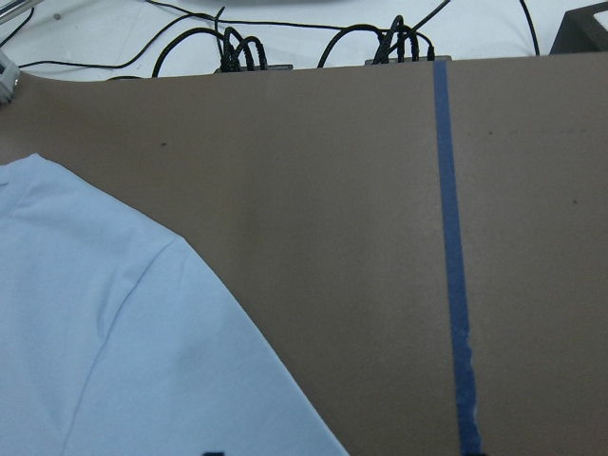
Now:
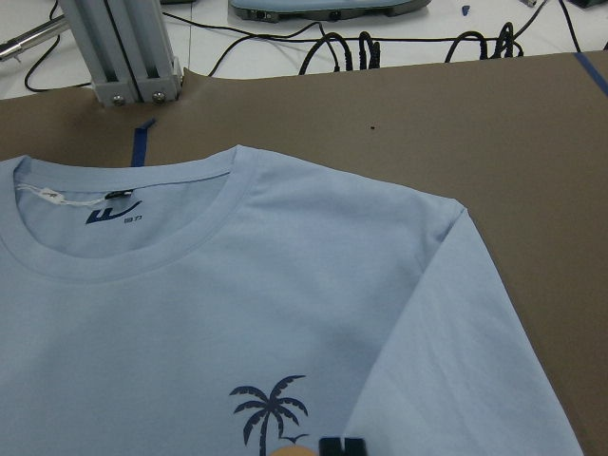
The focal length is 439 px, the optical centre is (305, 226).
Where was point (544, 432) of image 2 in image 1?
out of view
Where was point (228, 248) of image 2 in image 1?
out of view
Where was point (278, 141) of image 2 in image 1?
[70, 152]
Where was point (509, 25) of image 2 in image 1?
[400, 18]
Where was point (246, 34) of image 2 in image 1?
[185, 13]
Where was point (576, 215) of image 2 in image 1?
[294, 272]
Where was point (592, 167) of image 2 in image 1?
[353, 216]
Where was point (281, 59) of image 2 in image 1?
[208, 41]
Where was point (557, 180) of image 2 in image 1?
[302, 227]
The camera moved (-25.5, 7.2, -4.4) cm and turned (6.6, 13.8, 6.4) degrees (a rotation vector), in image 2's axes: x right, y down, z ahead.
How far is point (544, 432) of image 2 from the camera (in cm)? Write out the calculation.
Match in image 1: out of view, so can't triangulate
Estimated depth ≈ 22.2 cm
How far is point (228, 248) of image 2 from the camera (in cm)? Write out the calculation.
Match in image 1: out of view, so can't triangulate
Estimated depth ≈ 28.8 cm
